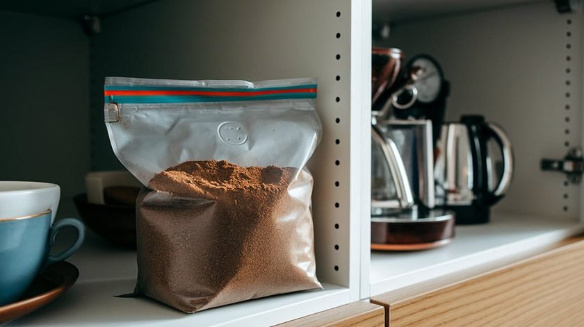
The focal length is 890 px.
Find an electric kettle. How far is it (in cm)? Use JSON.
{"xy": [471, 168], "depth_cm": 150.4}
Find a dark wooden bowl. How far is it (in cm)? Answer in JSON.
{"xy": [109, 221], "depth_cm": 109.9}
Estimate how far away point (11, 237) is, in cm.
81.7
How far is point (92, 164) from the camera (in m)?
1.590
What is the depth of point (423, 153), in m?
1.369
